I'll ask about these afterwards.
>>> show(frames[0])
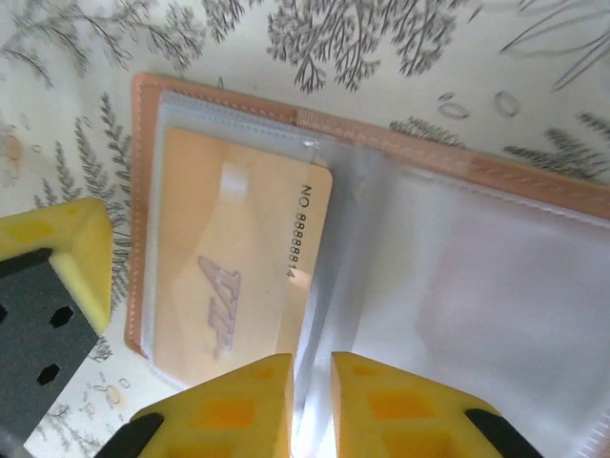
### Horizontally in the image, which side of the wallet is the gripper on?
Left.

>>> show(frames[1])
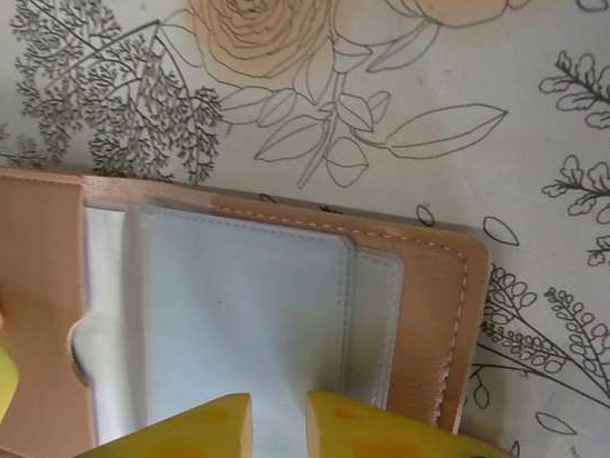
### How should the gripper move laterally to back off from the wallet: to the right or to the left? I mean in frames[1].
Right.

